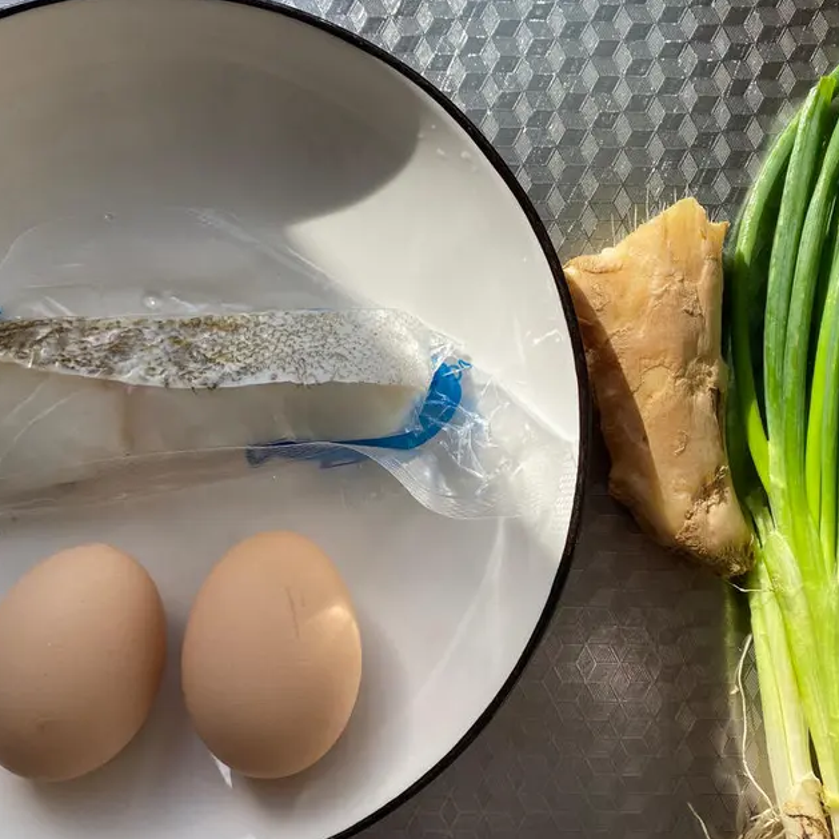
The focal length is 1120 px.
Not the length, the width: how wide is the brown egg @ (271, 655)?
Options: 4.0 cm | 2.4 cm
Answer:
4.0 cm
Find the true width of the ginger root.
Options: 3.3 cm | 1.9 cm | 9.7 cm | 5.7 cm
Answer:
3.3 cm
Looking at this photo, what's the depth of the brown egg @ (271, 655)?
Options: 15.9 cm | 58.8 cm | 24.6 cm | 38.0 cm
Answer:
24.6 cm
